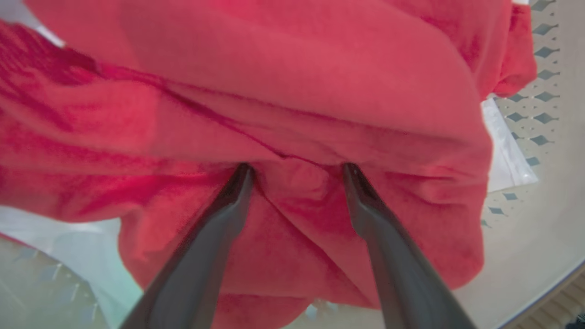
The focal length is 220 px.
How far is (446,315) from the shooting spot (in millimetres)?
50

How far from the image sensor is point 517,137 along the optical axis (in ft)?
0.448

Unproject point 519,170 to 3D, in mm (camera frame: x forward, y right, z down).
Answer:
(136, 144, 8)

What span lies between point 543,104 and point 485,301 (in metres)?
0.116

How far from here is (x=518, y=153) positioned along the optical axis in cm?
13.7

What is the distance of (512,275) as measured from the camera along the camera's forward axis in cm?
10.2

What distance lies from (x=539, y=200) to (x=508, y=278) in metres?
0.054

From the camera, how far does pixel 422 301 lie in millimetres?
54

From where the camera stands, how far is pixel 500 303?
9.5 cm

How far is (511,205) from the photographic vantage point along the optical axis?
12.9 cm

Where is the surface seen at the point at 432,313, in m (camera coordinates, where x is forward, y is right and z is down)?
(0.051, 0.033, 0.037)

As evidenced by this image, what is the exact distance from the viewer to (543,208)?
4.60 inches

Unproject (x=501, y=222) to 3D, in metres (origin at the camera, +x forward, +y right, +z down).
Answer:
(0.124, 0.120, 0.037)

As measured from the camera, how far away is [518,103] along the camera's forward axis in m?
0.133
